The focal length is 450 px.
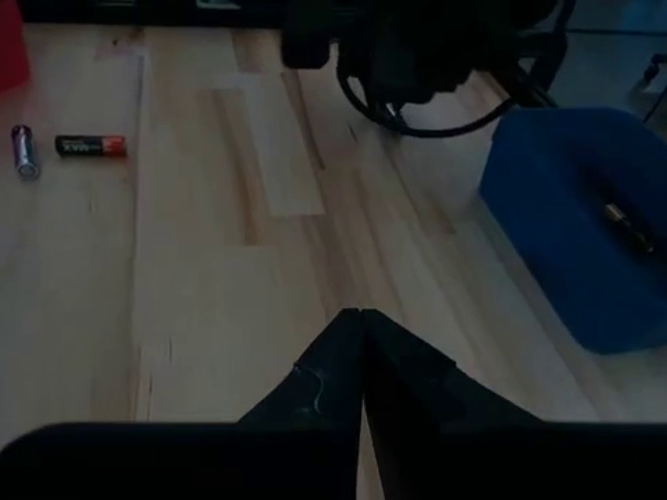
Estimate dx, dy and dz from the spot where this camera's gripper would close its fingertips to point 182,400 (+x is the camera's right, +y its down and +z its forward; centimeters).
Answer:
(-8.5, 6.0, 12.2)

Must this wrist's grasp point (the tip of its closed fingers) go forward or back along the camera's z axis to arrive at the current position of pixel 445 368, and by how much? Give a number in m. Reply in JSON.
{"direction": "back", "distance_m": 0.036}

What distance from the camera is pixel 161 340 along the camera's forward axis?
251mm

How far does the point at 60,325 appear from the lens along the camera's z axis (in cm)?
24.7

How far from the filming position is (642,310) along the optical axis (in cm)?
25.0

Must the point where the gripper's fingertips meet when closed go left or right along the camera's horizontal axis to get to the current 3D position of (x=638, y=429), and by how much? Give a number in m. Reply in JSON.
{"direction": "right", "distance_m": 0.018}

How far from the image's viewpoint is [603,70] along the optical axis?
2774 mm

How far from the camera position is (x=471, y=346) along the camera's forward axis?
28.4 centimetres

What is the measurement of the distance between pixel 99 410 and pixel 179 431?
22.6cm

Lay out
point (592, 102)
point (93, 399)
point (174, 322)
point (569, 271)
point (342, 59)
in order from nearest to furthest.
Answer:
point (93, 399) < point (174, 322) < point (569, 271) < point (342, 59) < point (592, 102)

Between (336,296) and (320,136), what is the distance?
0.570ft

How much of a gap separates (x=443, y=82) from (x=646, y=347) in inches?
8.73

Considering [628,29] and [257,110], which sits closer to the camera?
[257,110]

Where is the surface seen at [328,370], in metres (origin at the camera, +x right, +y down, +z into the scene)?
(-0.001, 0.019, 0.072)

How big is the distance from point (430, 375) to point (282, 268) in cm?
23.4

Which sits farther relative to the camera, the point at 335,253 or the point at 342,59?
the point at 342,59

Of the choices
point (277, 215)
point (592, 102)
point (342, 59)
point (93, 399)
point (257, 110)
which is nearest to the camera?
point (93, 399)

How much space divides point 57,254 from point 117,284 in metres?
0.05

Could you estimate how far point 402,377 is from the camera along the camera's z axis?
2.78 inches

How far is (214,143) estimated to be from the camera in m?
0.38

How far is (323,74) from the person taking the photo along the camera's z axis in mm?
479

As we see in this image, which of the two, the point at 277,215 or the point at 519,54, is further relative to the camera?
the point at 519,54

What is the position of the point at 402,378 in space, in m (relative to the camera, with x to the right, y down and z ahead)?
(0.011, 0.020, 0.070)

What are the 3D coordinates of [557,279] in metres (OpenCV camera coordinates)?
(0.149, 0.020, 0.305)

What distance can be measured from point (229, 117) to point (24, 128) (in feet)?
0.53

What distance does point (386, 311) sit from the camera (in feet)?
0.95

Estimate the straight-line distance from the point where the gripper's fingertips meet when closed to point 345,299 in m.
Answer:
0.18
